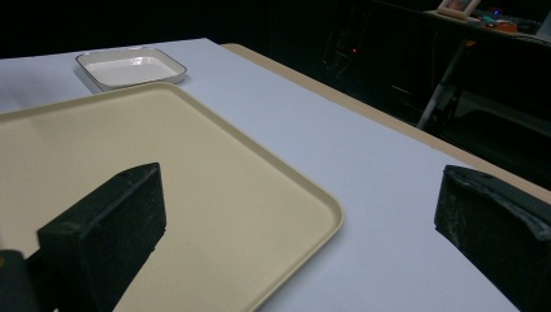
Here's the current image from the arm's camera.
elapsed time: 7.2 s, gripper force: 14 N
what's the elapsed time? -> The elapsed time is 7.2 s.
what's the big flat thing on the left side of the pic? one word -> Tray
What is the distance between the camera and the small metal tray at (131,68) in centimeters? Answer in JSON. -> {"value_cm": 52.4}
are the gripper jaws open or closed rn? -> The gripper jaws are open.
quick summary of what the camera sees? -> Two dark gripper fingers are over a white-topped table holding a large beige tray and a smaller white dish with a dark rim, with a dark background behind.
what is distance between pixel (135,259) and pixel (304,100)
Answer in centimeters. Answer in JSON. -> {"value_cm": 46.6}
